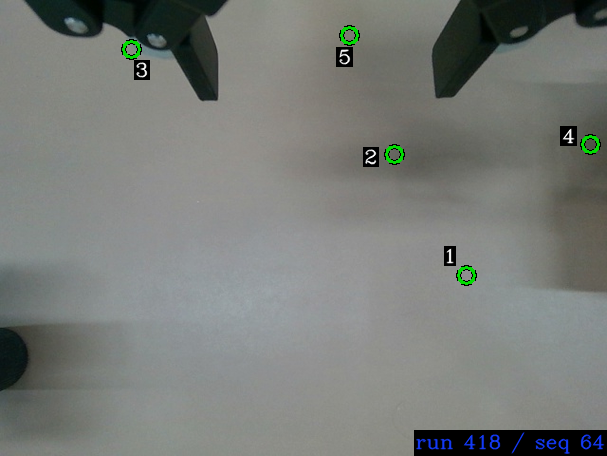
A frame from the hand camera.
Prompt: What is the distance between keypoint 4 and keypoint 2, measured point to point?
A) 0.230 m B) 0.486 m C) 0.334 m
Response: C

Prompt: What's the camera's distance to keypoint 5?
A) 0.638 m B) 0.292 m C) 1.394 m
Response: A

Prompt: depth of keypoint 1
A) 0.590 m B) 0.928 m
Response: A

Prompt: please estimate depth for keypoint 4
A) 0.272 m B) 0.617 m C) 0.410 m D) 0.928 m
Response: B

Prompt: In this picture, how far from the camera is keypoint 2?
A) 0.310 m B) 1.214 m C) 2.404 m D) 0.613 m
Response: D

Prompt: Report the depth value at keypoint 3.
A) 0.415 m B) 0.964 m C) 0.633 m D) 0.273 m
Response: C

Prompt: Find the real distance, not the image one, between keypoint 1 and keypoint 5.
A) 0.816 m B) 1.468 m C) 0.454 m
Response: C

